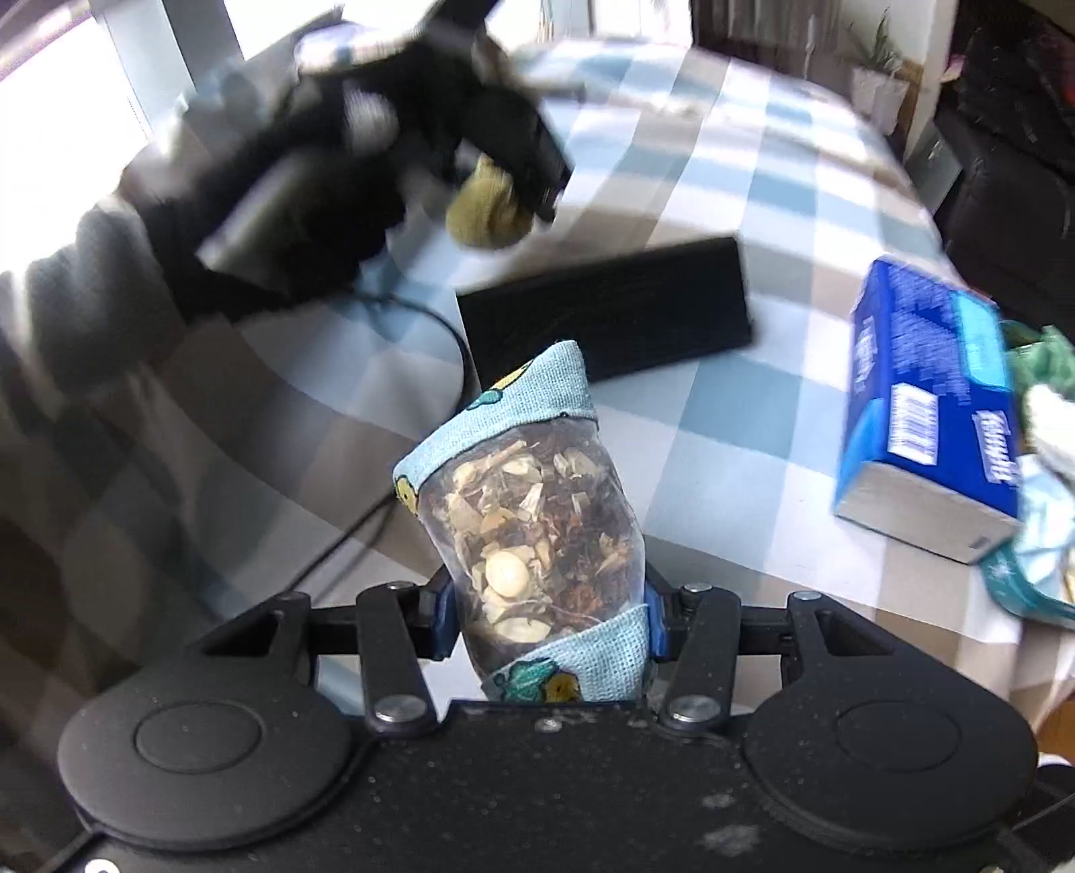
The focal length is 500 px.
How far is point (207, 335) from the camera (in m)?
0.23
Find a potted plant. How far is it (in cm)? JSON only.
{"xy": [874, 74], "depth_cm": 65.8}
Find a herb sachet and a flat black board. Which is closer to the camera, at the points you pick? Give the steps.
Herb sachet: pixel (531, 531), depth ≈ 10.5 cm
Flat black board: pixel (605, 316), depth ≈ 24.8 cm
Depths: 10.5 < 24.8
Closer to the camera: herb sachet
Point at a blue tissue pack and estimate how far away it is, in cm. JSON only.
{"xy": [934, 410], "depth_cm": 17.4}
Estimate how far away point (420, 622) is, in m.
0.09
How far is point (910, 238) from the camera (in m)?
0.33
